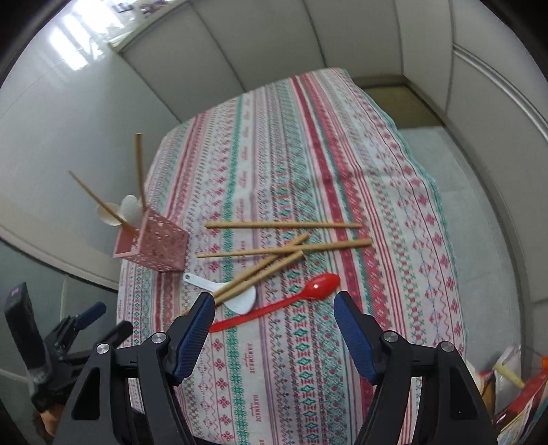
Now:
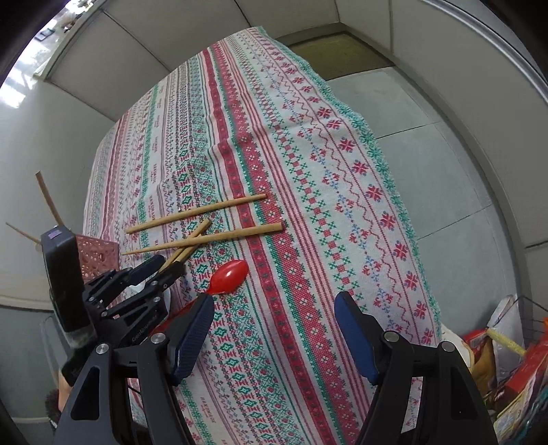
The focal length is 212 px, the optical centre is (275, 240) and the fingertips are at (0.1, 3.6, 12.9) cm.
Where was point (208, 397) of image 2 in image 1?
[263, 395]
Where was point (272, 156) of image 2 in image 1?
[368, 195]
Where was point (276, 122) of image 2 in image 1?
[372, 168]
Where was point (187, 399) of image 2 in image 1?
[234, 396]
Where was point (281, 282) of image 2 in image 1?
[365, 295]
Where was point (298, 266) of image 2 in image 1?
[380, 285]
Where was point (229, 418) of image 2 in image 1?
[278, 417]
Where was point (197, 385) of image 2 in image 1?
[255, 382]
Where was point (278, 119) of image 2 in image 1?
[374, 166]
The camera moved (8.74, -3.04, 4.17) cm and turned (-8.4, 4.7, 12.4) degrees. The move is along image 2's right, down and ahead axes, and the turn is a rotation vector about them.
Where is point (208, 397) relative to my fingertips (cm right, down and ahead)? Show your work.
In image 1: (263, 395)
Lens distortion: too large to triangulate
Depth by eye ≈ 19.7 cm
Right of the camera ≈ -8.2 cm
Down from the camera ≈ 19.3 cm
From the fingertips = (right, down, depth) - fingertips = (-8.2, 19.3, 19.7) - (0.1, 3.6, 12.9) = (-8.3, 15.7, 6.8) cm
Between the fingers? no
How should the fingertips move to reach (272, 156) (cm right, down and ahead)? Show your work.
In image 1: (368, 195)
Lens distortion: too large to triangulate
Depth by eye ≈ 21.7 cm
Right of the camera ≈ -0.3 cm
Down from the camera ≈ -9.2 cm
From the fingertips = (right, down, depth) - fingertips = (-0.3, -9.2, 21.7) - (0.1, 3.6, 12.9) = (-0.4, -12.8, 8.8) cm
Between the fingers? no
